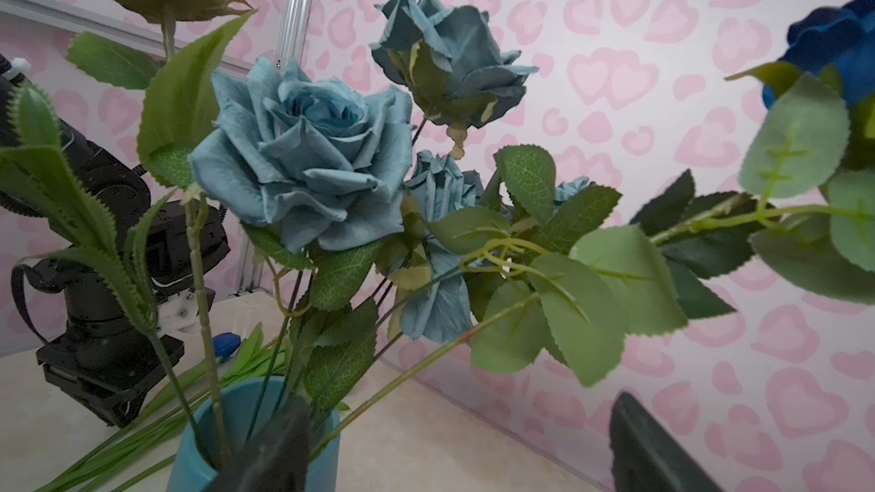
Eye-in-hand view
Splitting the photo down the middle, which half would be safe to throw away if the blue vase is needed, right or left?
Right

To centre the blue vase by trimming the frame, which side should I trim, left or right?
Right

